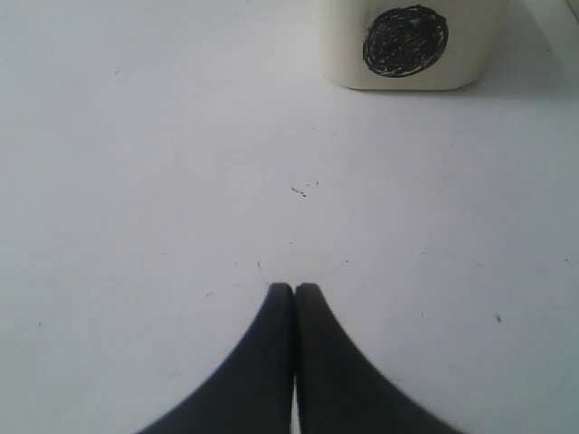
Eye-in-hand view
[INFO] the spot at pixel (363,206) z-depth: 12.2 inches
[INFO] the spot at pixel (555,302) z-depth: 10.0 inches
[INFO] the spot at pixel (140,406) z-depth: 8.6 inches
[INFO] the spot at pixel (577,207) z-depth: 12.0 inches
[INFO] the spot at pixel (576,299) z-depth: 10.1 inches
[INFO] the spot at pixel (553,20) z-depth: 19.8 inches
